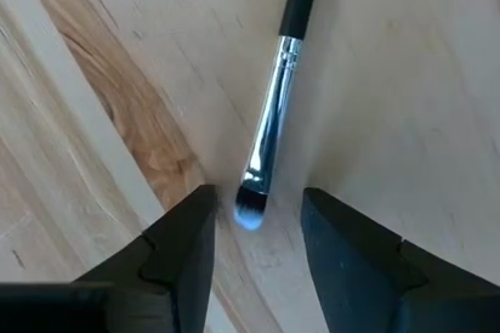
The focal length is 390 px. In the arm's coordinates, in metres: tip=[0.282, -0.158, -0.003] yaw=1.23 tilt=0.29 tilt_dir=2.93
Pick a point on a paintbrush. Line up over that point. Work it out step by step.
Paintbrush: pixel (276, 103)
Going straight down, the gripper lands at: (263, 212)
Error right in the picture: about 0.003 m
Error up in the picture: about 0.029 m
Picture right, in the arm's axes = (cos(yaw), sin(yaw)) = (cos(1.23), sin(1.23)) = (0.334, 0.942)
Picture up, in the arm's axes = (-sin(yaw), cos(yaw)) = (-0.942, 0.334)
Move = error right * picture right + error up * picture up = 0.003 * (0.334, 0.942) + 0.029 * (-0.942, 0.334) = (-0.026, 0.013) m
Target = tip + move = (0.282, -0.158) + (-0.026, 0.013) = (0.256, -0.145) m
Distance to move = sqrt((-0.026)^2 + 0.013^2) = 0.029 m
Lined up before moving (within 0.02 m)? 0.029 >= 0.02, so no
